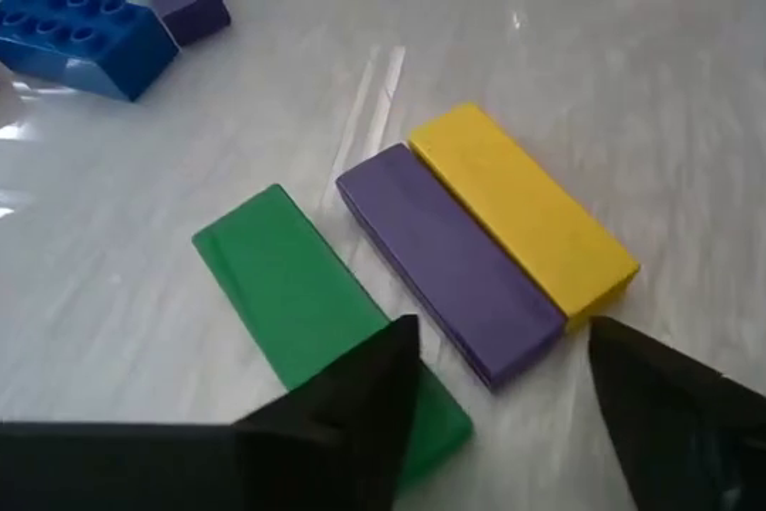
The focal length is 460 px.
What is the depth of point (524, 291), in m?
0.122
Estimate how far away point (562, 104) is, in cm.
17.4
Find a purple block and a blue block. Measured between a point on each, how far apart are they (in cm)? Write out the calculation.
Purple block: at (500, 320), depth ≈ 11.9 cm
Blue block: at (94, 44), depth ≈ 16.8 cm
Offset across the image ≈ 17.3 cm
Depth offset = 16.8 − 11.9 = 4.9 cm
Straight-line distance = √(offset across the image² + depth offset²) = √(17.3² + 4.9²) = 18.0 cm
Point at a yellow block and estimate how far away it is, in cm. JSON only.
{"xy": [569, 254], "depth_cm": 12.5}
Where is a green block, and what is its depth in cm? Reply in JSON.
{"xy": [308, 311], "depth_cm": 12.0}
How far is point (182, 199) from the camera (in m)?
0.160
